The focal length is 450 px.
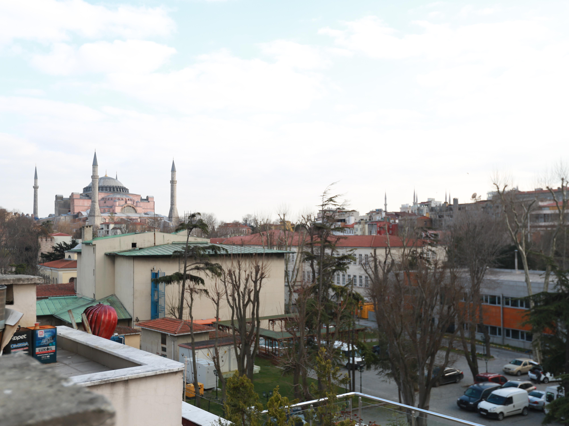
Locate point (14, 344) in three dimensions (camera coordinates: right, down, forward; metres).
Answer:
(-3.27, 1.59, 5.41)

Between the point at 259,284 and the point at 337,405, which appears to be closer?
the point at 337,405

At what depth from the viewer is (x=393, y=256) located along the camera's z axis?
43.5 m

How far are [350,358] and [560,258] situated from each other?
17.9 m

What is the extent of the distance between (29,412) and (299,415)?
874cm

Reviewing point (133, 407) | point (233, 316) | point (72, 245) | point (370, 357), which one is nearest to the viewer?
point (133, 407)

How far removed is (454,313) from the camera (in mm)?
19779

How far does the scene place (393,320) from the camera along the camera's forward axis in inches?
728

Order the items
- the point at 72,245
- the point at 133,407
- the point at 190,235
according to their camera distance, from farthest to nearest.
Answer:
the point at 72,245 > the point at 190,235 > the point at 133,407

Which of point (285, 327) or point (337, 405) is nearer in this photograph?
point (337, 405)

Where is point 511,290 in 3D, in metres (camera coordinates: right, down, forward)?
(16.83, 5.75, 34.12)

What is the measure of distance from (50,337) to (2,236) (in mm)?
59978

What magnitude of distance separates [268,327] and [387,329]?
11774mm

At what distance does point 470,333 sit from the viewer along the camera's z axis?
2626 centimetres

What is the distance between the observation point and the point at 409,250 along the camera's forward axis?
3354 cm

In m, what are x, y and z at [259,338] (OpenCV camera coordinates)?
(-1.43, 7.28, 26.30)

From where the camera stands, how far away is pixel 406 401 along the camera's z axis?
17992 mm

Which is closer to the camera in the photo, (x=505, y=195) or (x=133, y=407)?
(x=133, y=407)

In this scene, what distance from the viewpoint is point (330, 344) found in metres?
19.2

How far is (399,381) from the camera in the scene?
19.1 meters

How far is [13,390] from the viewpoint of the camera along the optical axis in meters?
1.12

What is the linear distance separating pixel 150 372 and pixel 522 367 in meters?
29.0

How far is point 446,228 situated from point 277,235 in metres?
20.4
